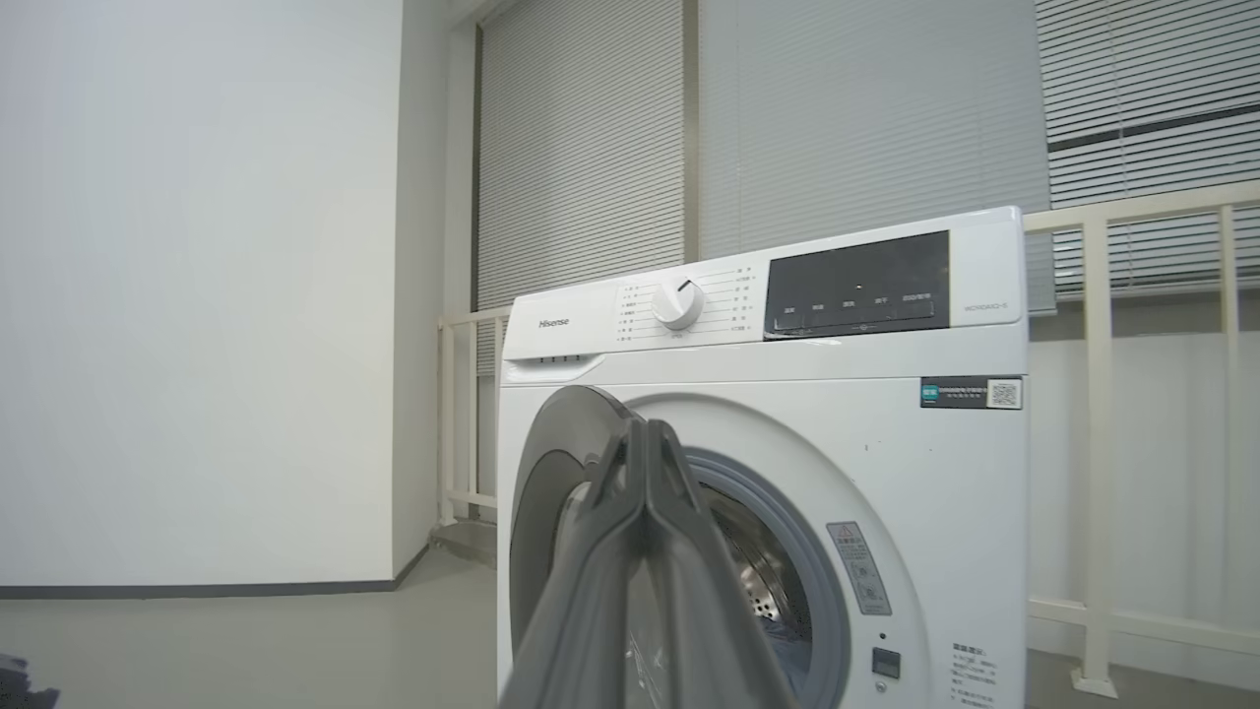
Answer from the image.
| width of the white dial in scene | 2.0 inches. |
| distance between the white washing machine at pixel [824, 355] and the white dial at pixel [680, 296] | 5.8 inches. |
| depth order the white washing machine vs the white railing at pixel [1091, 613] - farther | The white railing. |
